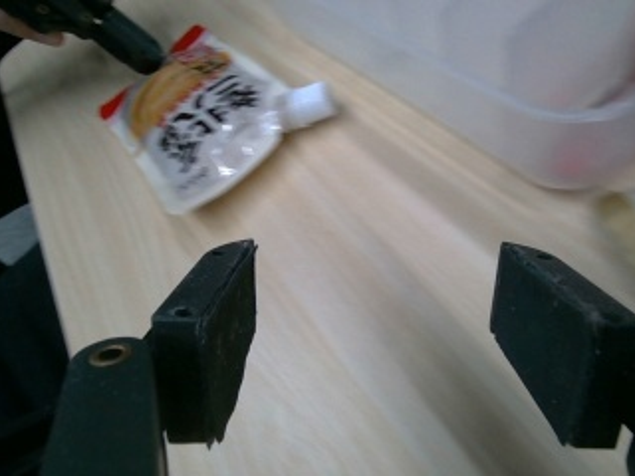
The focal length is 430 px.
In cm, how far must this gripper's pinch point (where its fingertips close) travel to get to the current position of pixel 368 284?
5.7

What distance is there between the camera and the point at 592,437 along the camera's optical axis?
69 mm

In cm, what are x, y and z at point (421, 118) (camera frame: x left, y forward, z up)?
(-4.7, 19.4, 5.4)

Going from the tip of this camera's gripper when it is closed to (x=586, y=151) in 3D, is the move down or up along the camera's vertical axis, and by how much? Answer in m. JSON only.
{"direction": "up", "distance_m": 0.032}

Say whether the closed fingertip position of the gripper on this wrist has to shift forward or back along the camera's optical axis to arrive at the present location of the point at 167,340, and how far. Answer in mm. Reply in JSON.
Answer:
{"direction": "back", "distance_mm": 45}

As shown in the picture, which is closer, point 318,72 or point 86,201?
point 318,72

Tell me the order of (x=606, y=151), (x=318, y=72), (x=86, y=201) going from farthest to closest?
(x=86, y=201) > (x=318, y=72) > (x=606, y=151)

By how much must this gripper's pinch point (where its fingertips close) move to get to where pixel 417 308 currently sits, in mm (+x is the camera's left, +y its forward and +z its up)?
(-24, 43, -19)

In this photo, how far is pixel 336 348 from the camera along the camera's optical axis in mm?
160

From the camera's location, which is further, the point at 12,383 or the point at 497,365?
the point at 12,383

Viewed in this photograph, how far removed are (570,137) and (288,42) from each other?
0.615ft

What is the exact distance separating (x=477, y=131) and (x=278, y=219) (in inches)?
3.66

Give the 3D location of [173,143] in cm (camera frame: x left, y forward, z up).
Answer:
(7.9, 24.0, 5.2)

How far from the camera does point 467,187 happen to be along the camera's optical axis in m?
0.17

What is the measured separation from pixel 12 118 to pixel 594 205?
420 millimetres

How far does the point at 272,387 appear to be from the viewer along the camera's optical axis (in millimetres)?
163

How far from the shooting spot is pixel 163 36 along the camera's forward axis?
1.073 ft

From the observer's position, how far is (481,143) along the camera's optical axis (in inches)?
6.52

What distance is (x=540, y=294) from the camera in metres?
0.08

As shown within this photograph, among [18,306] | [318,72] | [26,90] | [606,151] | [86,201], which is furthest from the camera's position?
[26,90]

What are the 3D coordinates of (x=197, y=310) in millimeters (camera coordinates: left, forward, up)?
(19, 69, -11)

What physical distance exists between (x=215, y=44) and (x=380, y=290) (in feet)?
0.70

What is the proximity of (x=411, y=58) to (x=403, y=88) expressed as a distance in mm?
30

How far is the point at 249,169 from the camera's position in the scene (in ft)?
0.71

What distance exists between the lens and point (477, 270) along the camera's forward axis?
15.3cm

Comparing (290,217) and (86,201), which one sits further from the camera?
(86,201)

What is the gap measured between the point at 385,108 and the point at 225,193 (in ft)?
0.30
